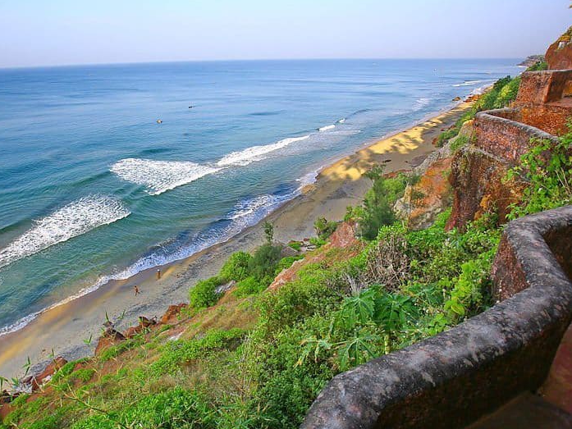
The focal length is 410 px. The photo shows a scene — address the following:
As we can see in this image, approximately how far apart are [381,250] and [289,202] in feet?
71.3

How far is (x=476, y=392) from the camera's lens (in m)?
2.74

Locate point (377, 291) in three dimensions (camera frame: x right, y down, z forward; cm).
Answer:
(139, 120, 651)

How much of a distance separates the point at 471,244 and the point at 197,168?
1254 inches

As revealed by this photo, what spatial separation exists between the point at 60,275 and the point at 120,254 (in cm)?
330

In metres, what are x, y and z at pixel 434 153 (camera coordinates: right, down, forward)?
(9.65, -4.01, 28.01)

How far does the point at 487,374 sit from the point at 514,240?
1.46 m

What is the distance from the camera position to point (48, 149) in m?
39.1

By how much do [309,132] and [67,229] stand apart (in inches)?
1374

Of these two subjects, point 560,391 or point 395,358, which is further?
point 560,391

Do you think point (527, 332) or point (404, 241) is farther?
point (404, 241)

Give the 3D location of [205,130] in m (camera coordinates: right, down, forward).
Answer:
(-10.41, -10.75, 51.14)

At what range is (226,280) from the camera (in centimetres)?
1783

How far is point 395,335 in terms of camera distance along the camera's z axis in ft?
17.4

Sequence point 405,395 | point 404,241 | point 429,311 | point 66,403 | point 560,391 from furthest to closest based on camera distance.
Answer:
point 66,403 → point 404,241 → point 429,311 → point 560,391 → point 405,395

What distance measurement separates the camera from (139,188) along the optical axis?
101ft

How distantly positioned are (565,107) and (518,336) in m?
7.37

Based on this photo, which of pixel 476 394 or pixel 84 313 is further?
pixel 84 313

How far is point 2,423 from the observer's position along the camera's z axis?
10259 mm

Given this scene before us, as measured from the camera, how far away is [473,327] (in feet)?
9.21

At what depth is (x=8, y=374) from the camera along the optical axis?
13826 mm

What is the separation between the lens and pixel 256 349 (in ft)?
22.2

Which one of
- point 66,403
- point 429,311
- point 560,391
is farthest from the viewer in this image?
point 66,403
